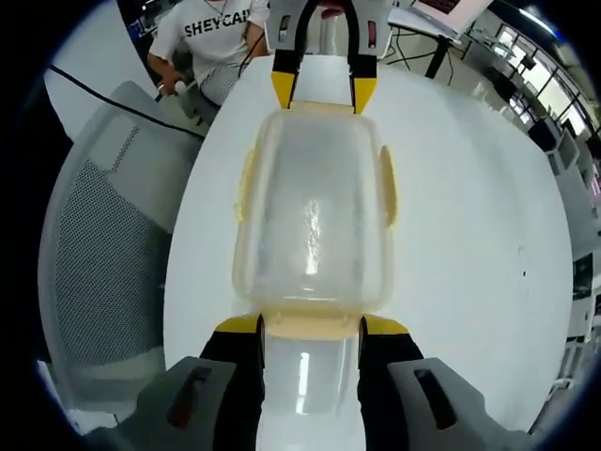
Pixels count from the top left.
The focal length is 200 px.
Q1. Could you figure out which of the surface at (428, 244) and the surface at (199, 335) is farther away?
A1. surface at (428, 244)

Q2. Range to the surface at (424, 258) in mm?
A2. 210

Q3. Estimate the distance between the camera and the surface at (232, 206). (in mm)
A3. 229

